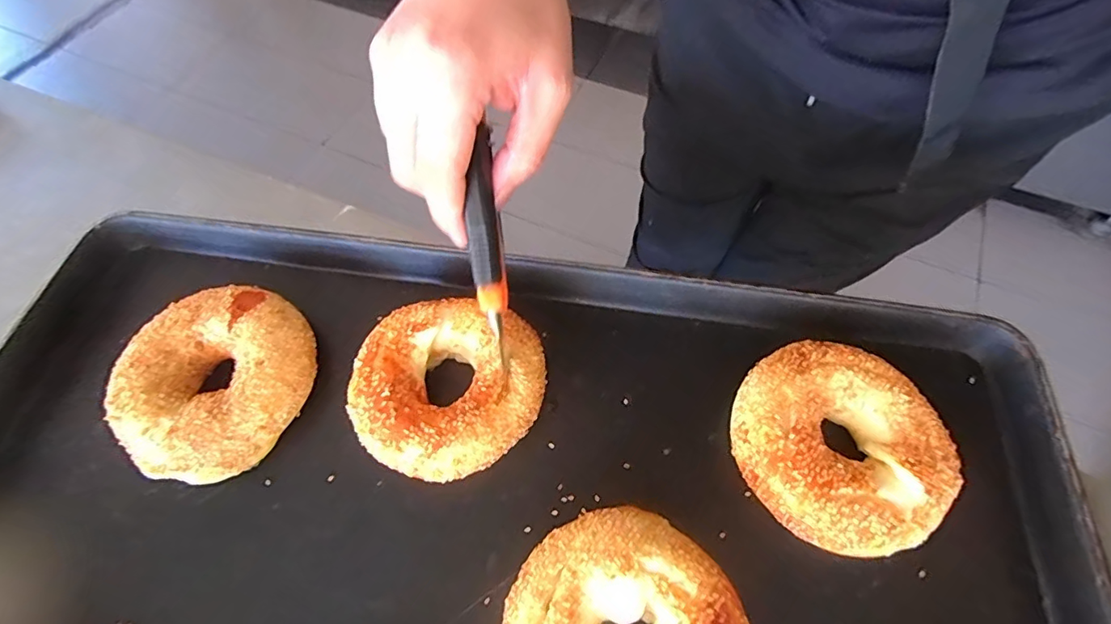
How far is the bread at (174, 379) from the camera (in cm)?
29.9
